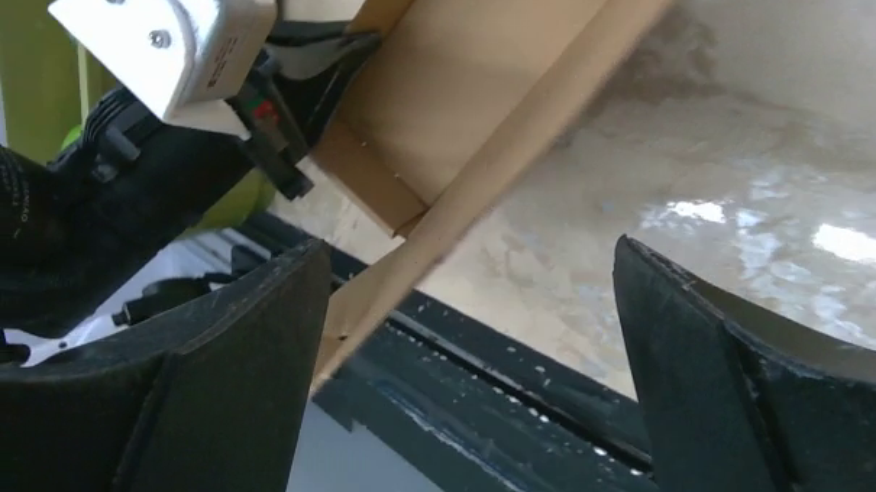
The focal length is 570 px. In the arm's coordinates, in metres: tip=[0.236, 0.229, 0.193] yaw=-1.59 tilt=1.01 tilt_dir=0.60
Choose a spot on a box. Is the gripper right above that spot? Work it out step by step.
Box: at (507, 7)
Going straight down, the gripper lands at: (718, 184)
Offset right in the picture ≈ -0.109 m
Offset up in the picture ≈ 0.094 m
Picture right, in the arm's axes = (cos(yaw), sin(yaw)) = (cos(-1.59), sin(-1.59)) = (-0.019, -1.000)
Picture up, in the arm's axes = (-sin(yaw), cos(yaw)) = (1.000, -0.019)
Move = offset right × picture right + offset up × picture up = -0.109 × (-0.019, -1.000) + 0.094 × (1.000, -0.019) = (0.096, 0.107) m
Target = tip + move = (0.236, 0.229) + (0.096, 0.107) = (0.332, 0.336) m
Length of the move = √(0.096² + 0.107²) = 0.144 m
Lined up (within 0.02 m)? 0.144 ≥ 0.02, so no
